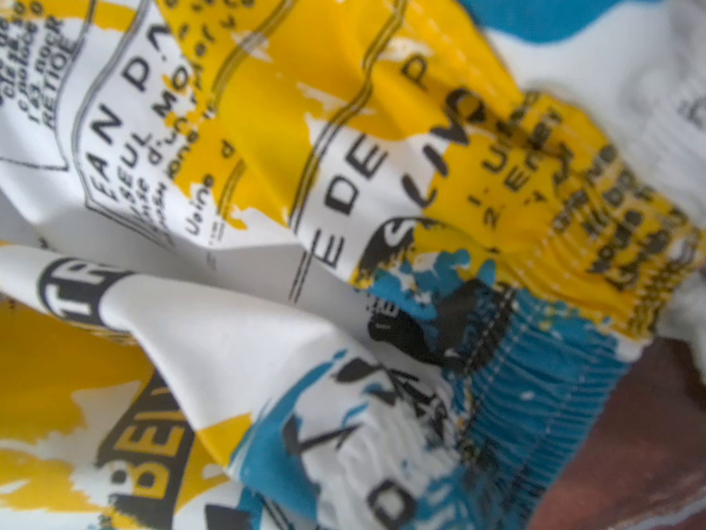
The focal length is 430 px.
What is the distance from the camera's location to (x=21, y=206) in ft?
0.365

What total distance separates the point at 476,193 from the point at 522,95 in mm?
15

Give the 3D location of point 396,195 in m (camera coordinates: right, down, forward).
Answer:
(0.008, -0.011, 0.074)

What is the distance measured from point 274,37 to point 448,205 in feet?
0.136

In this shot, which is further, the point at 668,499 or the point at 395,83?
the point at 668,499

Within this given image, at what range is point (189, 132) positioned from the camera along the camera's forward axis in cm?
9.3

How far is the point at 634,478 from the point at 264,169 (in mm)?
109

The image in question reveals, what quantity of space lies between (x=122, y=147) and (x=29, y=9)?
32 millimetres

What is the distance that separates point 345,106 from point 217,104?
0.95 inches

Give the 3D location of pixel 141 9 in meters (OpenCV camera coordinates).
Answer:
(-0.042, -0.048, 0.090)

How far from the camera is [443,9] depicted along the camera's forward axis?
0.064 m

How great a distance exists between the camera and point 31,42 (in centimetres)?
9.9

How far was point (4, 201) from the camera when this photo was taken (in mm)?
119

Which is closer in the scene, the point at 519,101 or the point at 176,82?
the point at 519,101

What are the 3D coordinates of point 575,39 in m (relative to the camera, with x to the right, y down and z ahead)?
(0.031, -0.030, 0.058)

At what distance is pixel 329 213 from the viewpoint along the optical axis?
7.8 centimetres

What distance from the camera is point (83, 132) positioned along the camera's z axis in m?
0.100

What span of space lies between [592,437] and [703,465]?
0.025 m

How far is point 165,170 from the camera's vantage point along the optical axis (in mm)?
95

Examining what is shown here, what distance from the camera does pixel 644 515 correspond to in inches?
4.01

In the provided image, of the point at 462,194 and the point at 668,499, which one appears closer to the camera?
the point at 462,194
